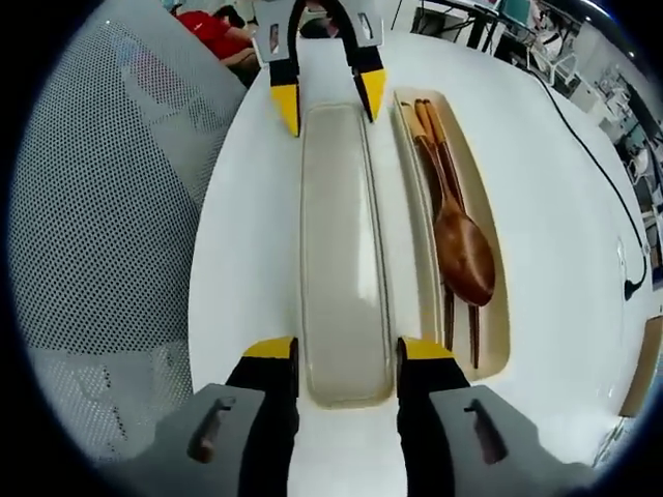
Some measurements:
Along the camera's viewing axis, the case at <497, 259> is 113 mm out.
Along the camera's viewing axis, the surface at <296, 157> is 164 mm out.
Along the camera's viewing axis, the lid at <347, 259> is 134 mm out.
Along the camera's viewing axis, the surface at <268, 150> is 168 mm out.
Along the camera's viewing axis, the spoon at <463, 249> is 113 mm out.
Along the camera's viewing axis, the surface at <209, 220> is 149 mm out.
